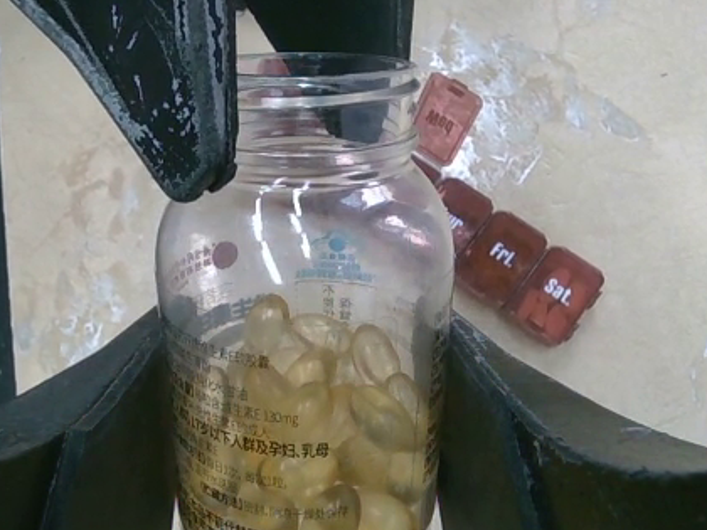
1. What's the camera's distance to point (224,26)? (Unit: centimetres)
Around 8 cm.
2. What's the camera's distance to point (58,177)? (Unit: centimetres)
Around 36 cm.
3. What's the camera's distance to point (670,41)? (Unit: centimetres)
Around 35 cm.
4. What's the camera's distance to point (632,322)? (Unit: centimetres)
Around 31 cm.
